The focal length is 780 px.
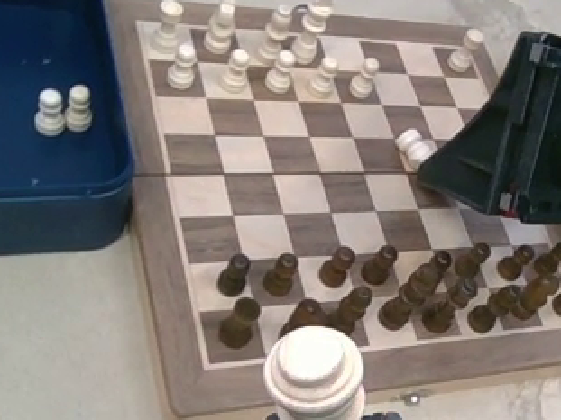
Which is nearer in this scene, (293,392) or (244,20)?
(293,392)

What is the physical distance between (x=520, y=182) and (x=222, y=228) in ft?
0.550

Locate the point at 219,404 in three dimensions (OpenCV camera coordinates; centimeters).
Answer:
(-3.0, 9.8, 39.1)

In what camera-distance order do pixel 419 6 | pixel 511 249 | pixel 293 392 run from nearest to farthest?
pixel 293 392, pixel 511 249, pixel 419 6

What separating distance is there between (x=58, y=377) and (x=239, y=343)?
0.092 meters

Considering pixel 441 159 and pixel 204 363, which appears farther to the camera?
pixel 441 159

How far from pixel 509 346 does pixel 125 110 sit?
0.884 feet

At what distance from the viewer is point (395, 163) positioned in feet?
1.693

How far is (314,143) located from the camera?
506 mm

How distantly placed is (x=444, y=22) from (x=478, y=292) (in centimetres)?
28.0

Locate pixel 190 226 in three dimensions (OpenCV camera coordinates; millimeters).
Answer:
(-49, 10, 444)

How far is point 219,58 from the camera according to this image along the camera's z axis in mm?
526

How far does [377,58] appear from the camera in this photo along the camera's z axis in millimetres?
569

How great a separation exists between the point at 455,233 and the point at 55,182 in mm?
243

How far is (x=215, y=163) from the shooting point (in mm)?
475

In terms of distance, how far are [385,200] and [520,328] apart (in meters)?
0.118

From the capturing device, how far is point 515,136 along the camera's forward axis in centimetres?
41.9

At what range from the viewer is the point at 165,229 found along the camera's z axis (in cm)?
43.9

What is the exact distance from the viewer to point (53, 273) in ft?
1.427

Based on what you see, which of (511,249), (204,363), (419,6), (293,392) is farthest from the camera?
(419,6)

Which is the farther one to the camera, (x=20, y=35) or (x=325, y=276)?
(x=20, y=35)

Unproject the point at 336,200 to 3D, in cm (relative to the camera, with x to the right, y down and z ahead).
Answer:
(3.6, -0.5, 48.2)

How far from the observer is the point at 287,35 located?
56.0 cm
